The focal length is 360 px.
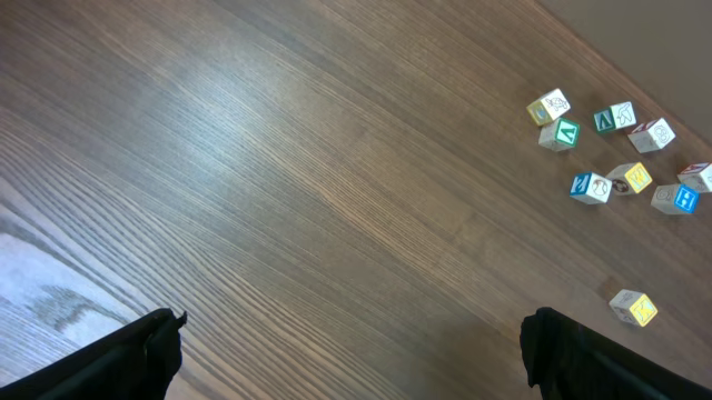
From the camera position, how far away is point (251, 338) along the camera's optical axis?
398mm

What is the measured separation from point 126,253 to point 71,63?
218 mm

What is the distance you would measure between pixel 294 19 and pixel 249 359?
0.398m

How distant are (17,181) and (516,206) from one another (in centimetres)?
56.7

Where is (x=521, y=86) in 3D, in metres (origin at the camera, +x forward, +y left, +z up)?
(0.473, -0.217, 0.152)

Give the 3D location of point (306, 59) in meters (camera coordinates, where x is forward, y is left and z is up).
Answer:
(0.432, 0.060, 0.170)

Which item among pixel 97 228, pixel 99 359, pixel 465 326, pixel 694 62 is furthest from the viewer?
pixel 694 62

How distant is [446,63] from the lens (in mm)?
460

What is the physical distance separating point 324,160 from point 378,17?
7.72 inches

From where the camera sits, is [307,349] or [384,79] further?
[384,79]

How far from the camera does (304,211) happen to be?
1.369 ft

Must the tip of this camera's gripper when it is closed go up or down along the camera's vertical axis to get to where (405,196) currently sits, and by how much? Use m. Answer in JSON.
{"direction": "up", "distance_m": 0.040}

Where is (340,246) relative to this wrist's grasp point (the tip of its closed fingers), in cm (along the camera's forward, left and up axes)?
(32.6, 1.7, -1.9)

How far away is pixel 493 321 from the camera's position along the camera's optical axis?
0.441m

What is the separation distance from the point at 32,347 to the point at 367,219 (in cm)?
37.4

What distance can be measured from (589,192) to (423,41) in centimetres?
28.0

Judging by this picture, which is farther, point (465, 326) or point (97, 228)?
point (465, 326)

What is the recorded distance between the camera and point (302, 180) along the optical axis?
41.9 cm

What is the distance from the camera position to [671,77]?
1.583 ft

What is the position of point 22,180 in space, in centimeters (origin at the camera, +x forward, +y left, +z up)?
(37.7, 35.2, 2.2)

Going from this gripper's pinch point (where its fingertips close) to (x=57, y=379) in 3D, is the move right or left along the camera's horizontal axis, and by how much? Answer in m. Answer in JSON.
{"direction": "left", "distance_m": 0.049}

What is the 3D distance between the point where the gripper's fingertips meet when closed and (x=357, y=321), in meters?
0.339

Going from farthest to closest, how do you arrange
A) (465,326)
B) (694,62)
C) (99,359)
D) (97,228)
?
1. (694,62)
2. (465,326)
3. (97,228)
4. (99,359)

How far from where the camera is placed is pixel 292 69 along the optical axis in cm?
42.8

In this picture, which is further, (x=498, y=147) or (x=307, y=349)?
(x=498, y=147)

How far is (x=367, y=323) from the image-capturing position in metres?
0.418

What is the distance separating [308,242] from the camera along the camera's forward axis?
41.5 centimetres
